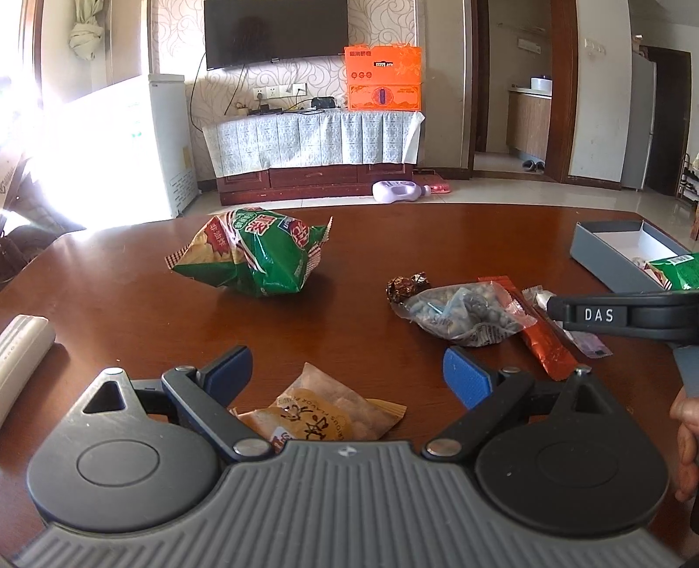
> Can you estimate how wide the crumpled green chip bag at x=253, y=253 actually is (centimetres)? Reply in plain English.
The crumpled green chip bag at x=253, y=253 is roughly 7.5 centimetres across.
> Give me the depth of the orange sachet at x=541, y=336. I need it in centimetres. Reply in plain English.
From where the picture was taken, the orange sachet at x=541, y=336 is about 20.4 centimetres away.
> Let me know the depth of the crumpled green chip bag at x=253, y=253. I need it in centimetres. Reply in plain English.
Measured from the camera, the crumpled green chip bag at x=253, y=253 is 25.4 centimetres away.
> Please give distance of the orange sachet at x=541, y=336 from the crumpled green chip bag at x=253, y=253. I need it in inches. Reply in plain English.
From the orange sachet at x=541, y=336 to the crumpled green chip bag at x=253, y=253 it is 9.1 inches.
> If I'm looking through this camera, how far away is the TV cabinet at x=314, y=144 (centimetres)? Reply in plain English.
Along the camera's viewing axis, the TV cabinet at x=314, y=144 is 174.8 centimetres out.
